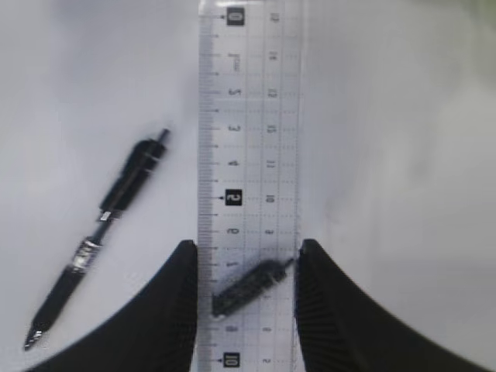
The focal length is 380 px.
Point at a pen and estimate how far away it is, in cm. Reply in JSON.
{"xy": [101, 233], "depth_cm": 21.5}
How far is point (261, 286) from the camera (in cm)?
11.7
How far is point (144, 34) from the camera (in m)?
0.218
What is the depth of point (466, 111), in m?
0.238
